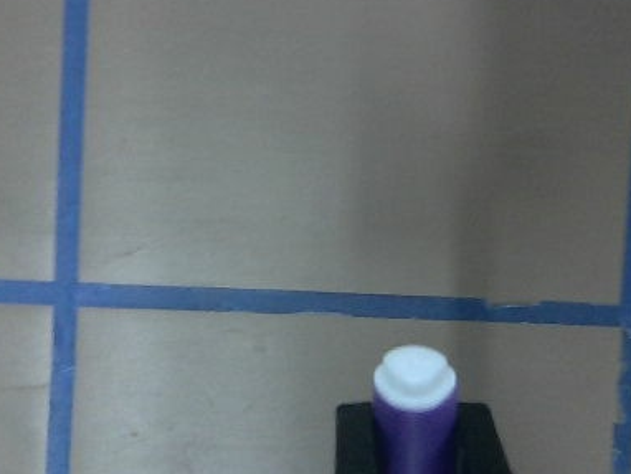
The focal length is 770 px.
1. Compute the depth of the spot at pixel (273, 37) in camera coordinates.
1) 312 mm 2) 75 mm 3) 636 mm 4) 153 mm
1) 312 mm
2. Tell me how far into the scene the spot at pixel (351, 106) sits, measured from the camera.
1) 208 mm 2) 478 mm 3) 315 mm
3) 315 mm
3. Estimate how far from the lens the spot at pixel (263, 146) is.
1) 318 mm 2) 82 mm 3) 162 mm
1) 318 mm
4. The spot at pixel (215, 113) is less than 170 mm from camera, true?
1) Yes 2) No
2) No
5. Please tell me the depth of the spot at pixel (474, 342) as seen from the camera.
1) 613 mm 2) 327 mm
2) 327 mm
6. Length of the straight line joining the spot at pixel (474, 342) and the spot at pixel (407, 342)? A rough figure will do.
29 mm
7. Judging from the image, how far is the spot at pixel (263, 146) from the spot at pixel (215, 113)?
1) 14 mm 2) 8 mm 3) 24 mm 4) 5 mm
3) 24 mm
